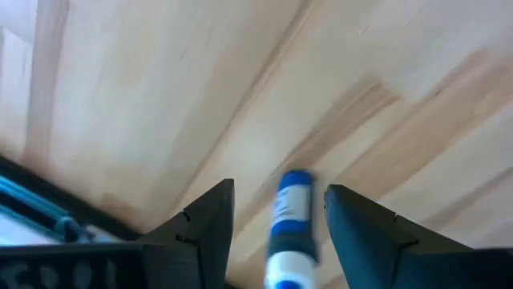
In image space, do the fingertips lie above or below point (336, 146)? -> In the picture, the fingertips are below point (336, 146).
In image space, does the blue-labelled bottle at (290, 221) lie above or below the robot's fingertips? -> The blue-labelled bottle at (290, 221) appears below the robot's fingertips in the shot.
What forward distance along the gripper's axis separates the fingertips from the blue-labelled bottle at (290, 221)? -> 5.2 centimeters ahead.
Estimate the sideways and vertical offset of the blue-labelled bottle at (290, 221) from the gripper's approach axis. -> Shift 1.1 centimeters right and 5.2 centimeters down.
